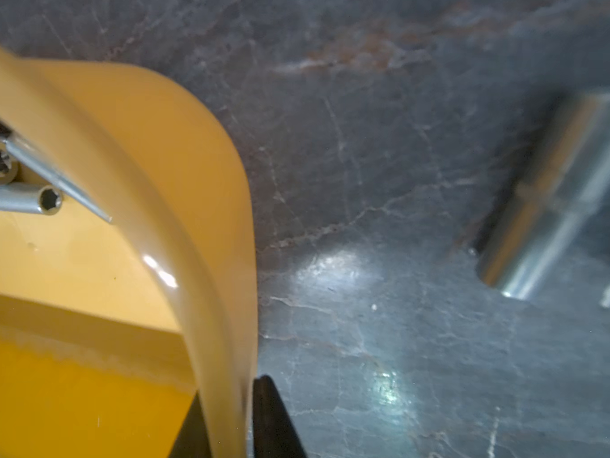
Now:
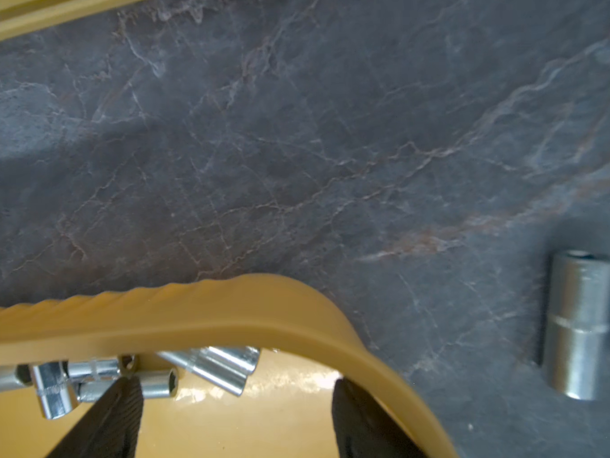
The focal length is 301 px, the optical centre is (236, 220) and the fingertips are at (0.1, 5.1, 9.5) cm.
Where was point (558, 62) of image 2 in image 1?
out of view
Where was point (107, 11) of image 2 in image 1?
out of view
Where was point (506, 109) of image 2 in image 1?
out of view
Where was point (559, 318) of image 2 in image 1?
[530, 190]
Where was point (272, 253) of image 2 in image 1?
[160, 47]
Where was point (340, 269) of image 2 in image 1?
[246, 83]
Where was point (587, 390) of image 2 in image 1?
[524, 289]
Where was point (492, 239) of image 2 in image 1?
[479, 55]
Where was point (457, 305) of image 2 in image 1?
[396, 157]
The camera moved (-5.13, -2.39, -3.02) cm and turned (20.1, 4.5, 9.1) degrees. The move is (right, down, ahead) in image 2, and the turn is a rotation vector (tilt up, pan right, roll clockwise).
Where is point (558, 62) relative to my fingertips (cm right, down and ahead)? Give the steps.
Same point in image 1: out of view, so can't triangulate
Depth by eye ≈ 10.3 cm
Right of the camera ≈ 11.1 cm
Down from the camera ≈ -5.1 cm
From the fingertips = (right, down, depth) - fingertips = (11.1, -5.1, 10.3) - (0.1, 5.1, 9.5) = (11.0, -10.2, 0.8) cm
Is that point where the fingertips would close? no
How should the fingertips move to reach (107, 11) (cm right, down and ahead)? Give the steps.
Same point in image 1: out of view, so can't triangulate
Depth by eye ≈ 12.4 cm
Right of the camera ≈ -5.3 cm
Down from the camera ≈ -8.1 cm
From the fingertips = (right, down, depth) - fingertips = (-5.3, -8.1, 12.4) - (0.1, 5.1, 9.5) = (-5.4, -13.2, 2.9) cm
Is that point where the fingertips would close? no
